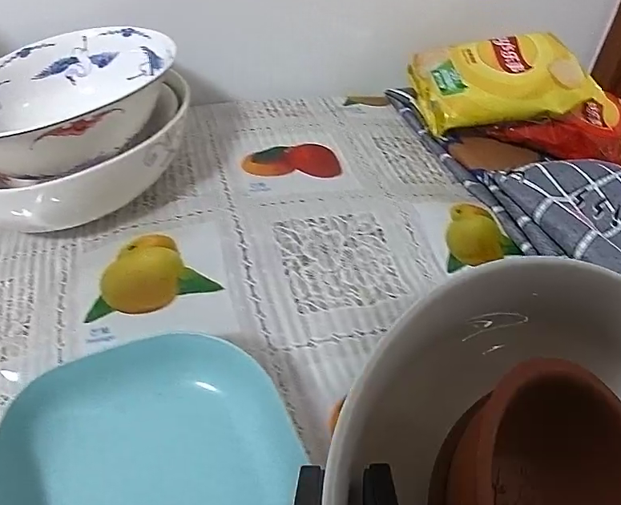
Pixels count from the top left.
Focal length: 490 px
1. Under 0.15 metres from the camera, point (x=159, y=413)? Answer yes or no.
No
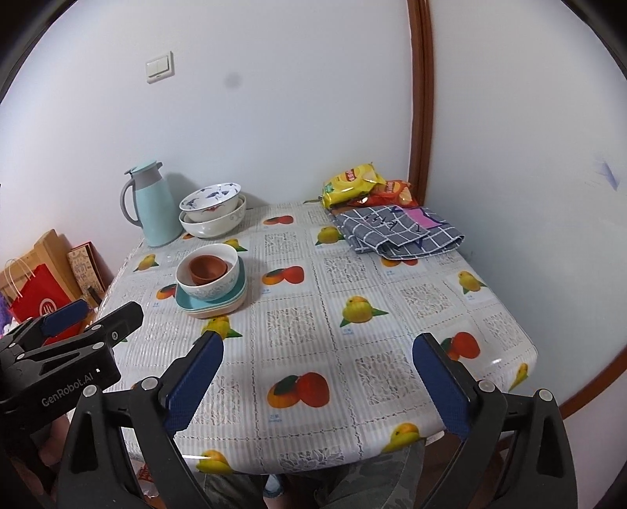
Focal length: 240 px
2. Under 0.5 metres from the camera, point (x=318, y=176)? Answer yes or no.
No
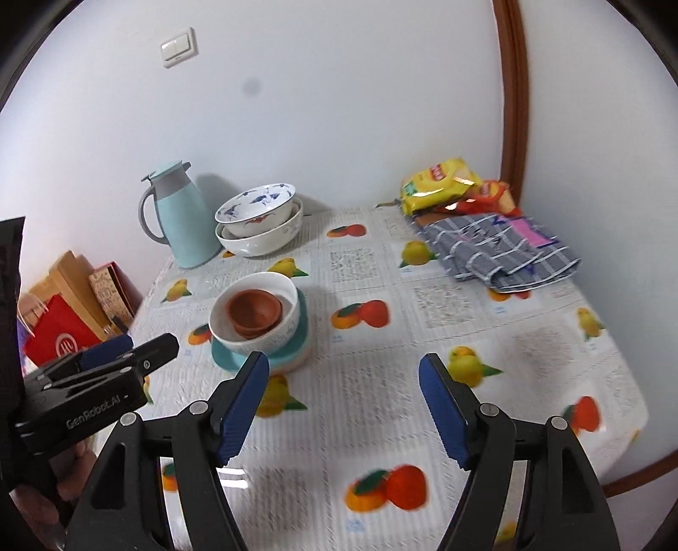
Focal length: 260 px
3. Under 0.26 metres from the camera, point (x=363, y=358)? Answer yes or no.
No
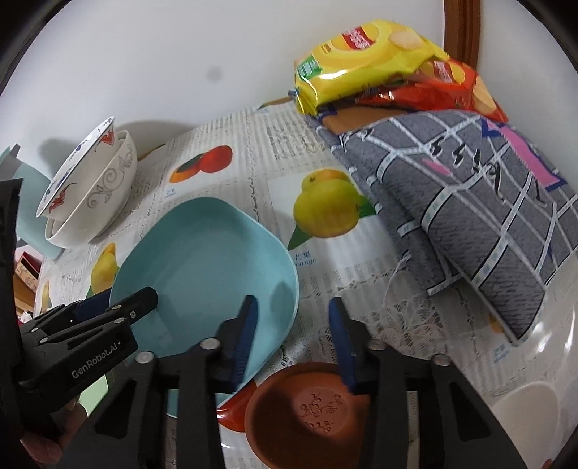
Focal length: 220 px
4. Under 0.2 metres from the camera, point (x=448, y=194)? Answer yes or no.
Yes
